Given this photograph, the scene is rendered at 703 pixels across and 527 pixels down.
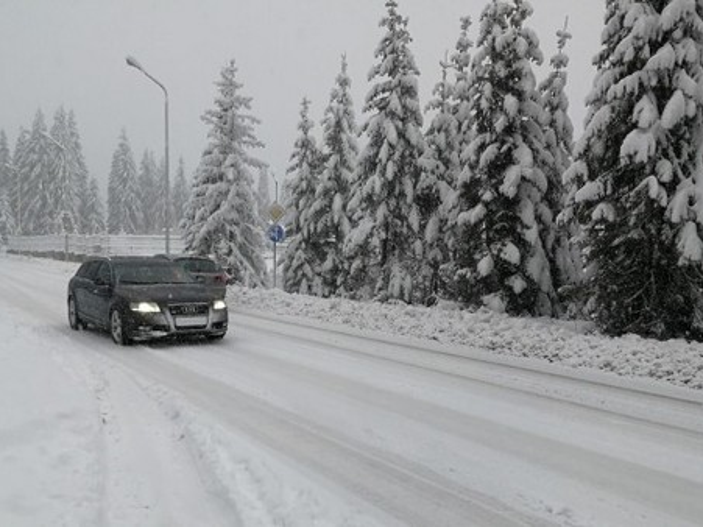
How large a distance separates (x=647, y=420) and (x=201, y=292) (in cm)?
893

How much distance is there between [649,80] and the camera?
1373 centimetres

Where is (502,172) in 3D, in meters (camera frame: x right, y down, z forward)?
(4.58, -2.76, 18.93)

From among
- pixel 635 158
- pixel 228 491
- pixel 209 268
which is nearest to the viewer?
pixel 228 491

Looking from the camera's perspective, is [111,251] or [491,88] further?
[111,251]

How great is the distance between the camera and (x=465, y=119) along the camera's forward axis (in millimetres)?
23903

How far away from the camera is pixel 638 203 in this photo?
14077 millimetres

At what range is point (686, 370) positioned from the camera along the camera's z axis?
10077 millimetres

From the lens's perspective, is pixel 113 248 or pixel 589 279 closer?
pixel 589 279

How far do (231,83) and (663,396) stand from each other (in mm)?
28712

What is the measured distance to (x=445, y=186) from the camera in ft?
80.5

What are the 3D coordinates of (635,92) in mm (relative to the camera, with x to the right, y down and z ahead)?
(6309, -3797, 13831)

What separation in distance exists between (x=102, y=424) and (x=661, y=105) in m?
13.4

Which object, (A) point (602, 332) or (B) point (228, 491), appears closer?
(B) point (228, 491)

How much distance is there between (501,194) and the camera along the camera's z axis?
61.2 feet

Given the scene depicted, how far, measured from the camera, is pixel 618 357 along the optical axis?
36.7 feet

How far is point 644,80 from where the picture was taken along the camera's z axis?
13.7 metres

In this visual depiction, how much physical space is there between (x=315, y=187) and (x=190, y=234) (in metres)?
7.32

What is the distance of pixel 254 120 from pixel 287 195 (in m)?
4.59

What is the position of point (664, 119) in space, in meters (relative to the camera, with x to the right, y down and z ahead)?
(6.70, -3.09, 13.29)

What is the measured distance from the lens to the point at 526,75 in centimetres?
1882

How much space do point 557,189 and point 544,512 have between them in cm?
1662

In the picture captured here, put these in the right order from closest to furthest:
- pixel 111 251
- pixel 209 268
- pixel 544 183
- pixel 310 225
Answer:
pixel 544 183 → pixel 209 268 → pixel 310 225 → pixel 111 251
